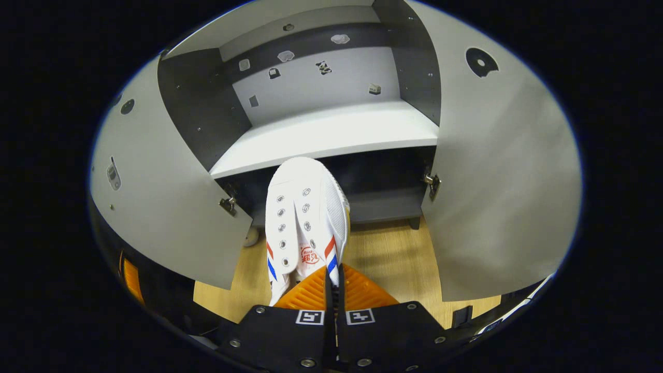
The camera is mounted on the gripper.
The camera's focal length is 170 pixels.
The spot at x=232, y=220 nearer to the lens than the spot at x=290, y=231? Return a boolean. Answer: false
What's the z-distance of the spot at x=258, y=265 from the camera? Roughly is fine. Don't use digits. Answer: four hundred seventy-seven millimetres
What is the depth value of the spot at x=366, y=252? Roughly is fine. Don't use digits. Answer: four hundred fifty-two millimetres
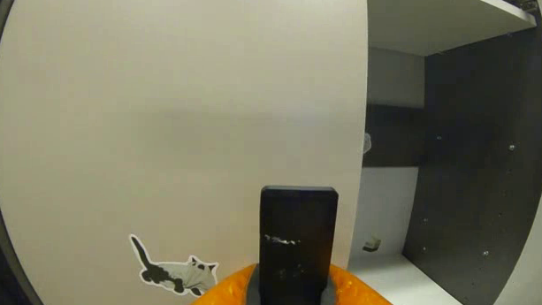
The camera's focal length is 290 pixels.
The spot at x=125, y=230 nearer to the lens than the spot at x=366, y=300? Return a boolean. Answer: false
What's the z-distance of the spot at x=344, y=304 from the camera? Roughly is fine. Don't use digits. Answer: ninety-six millimetres
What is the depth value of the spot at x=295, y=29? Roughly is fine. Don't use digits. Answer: one hundred forty-two millimetres
